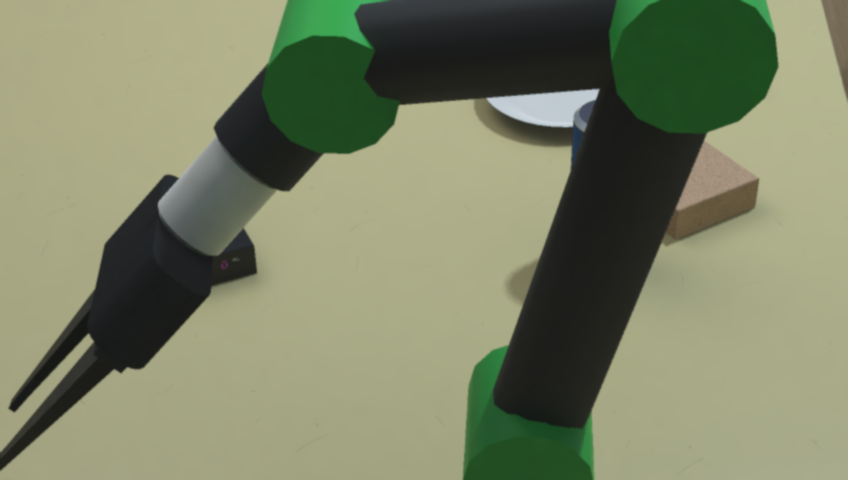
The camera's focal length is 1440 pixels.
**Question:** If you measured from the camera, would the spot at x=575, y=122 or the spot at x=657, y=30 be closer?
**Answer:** The spot at x=657, y=30.

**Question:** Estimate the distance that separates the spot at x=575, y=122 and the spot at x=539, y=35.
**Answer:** 45.3 cm.

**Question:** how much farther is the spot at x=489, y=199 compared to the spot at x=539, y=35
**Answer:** 59.6 cm.

